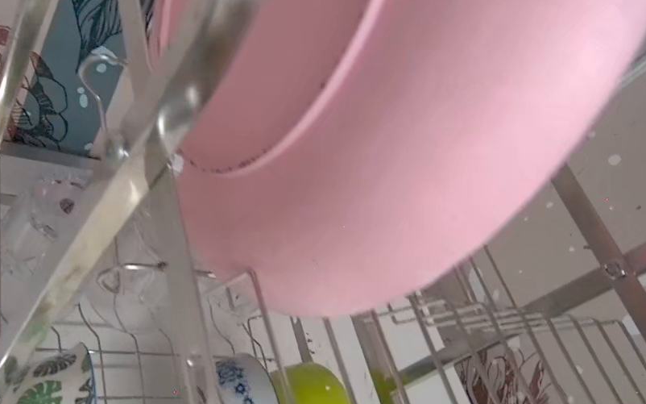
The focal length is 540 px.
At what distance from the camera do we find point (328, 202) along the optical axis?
14.2cm

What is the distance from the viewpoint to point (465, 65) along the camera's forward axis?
0.123 metres

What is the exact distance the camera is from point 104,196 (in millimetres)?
149

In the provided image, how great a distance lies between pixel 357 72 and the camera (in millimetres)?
136

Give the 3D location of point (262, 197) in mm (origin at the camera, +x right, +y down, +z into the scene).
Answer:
(-18, -1, 155)

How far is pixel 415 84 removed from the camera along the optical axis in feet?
0.418

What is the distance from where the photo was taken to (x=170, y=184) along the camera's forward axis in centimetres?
14.5

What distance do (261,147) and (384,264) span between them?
0.147ft

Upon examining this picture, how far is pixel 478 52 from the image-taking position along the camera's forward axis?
0.398 ft

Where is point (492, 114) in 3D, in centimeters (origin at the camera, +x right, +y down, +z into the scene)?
(3.1, -1.5, 12.2)

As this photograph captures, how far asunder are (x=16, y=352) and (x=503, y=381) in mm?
776

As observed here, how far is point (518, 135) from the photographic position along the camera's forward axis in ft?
0.402

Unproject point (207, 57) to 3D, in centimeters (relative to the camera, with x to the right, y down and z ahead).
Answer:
(-2.8, -3.1, 12.8)

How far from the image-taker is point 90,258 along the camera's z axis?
16.4 centimetres
